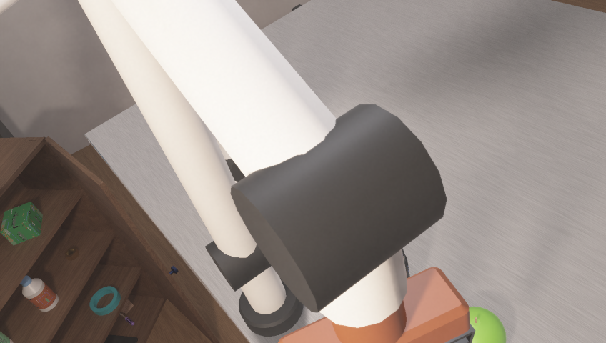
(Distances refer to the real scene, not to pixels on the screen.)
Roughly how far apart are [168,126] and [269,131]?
0.294 m

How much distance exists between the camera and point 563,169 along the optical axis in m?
0.888

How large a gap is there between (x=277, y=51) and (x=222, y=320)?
176.7 cm

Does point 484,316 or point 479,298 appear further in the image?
point 479,298

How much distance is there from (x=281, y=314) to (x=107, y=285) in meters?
1.303

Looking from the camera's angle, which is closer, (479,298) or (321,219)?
(321,219)

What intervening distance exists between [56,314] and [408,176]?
5.207ft

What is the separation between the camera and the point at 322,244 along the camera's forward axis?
0.225m

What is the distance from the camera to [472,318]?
0.663 meters

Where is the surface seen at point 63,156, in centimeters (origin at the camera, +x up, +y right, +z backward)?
(4.2, -65.9, -139.6)

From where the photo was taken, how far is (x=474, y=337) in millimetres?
647

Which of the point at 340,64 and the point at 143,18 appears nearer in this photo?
the point at 143,18

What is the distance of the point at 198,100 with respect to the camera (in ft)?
0.891

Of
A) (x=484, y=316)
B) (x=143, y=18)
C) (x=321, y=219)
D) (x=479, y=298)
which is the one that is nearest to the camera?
(x=321, y=219)

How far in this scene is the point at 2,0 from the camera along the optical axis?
0.620 metres

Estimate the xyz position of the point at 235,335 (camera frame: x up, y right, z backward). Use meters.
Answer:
(-0.598, -0.246, -1.851)

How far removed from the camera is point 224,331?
1872 millimetres

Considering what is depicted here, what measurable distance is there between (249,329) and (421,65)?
742mm

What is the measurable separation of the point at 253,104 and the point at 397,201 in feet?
0.281

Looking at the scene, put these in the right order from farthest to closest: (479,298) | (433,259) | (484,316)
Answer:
1. (433,259)
2. (479,298)
3. (484,316)

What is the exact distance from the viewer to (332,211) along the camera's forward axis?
0.227m

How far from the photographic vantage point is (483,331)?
64.8cm

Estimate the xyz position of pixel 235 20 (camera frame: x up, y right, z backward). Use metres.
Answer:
(0.082, -0.037, -0.275)
